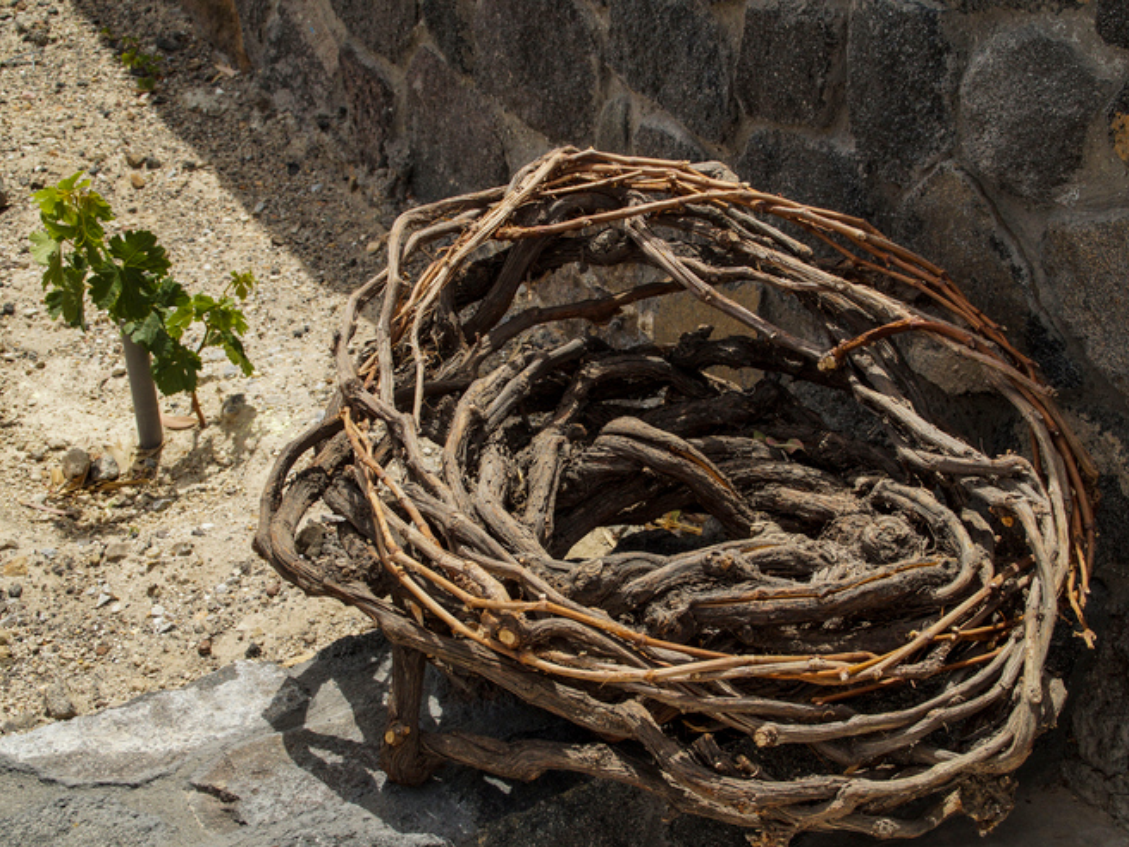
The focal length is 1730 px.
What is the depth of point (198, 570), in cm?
191.9
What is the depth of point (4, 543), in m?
1.90
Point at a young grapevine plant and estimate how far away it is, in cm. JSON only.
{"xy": [135, 293], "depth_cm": 199.6}
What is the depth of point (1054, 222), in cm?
149.5
